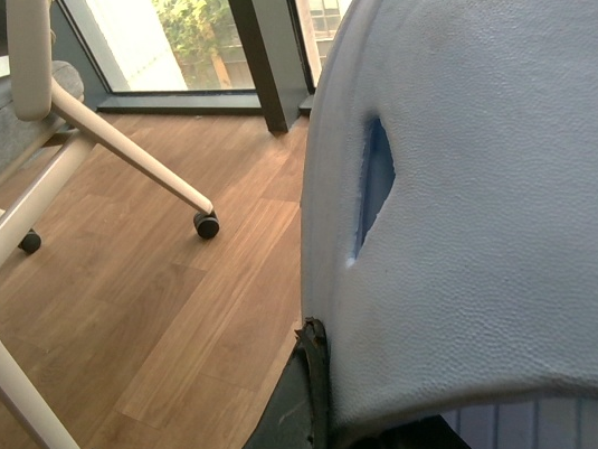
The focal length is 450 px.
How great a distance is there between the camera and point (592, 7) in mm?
68

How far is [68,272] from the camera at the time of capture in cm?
104.3

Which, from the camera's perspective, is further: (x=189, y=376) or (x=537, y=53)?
(x=189, y=376)

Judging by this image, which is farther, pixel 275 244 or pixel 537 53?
pixel 275 244

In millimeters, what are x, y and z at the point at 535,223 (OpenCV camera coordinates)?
(31, 0, 59)

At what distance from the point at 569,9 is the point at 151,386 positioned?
80.1 cm

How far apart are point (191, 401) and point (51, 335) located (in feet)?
1.264

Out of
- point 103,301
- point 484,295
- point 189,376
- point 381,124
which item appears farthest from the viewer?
point 103,301

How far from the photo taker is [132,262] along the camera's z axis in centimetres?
101.5

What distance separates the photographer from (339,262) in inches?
3.20

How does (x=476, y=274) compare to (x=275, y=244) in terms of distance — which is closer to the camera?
(x=476, y=274)

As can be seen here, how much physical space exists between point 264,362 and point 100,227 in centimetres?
66.6

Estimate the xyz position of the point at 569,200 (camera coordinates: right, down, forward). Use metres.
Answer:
(0.036, -0.003, 0.059)

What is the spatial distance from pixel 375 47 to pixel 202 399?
28.24 inches

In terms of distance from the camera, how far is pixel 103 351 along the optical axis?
32.71 inches

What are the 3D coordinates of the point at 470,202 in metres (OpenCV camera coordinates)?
(0.024, -0.003, 0.063)

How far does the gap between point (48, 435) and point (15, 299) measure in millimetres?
562

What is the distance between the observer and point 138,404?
72.9cm

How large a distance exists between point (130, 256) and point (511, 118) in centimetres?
105.9

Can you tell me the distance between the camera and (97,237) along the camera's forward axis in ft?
3.690

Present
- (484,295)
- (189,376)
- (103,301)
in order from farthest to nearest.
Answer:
(103,301) > (189,376) > (484,295)

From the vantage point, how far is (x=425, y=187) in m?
0.068

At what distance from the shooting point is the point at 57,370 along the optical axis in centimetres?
82.3
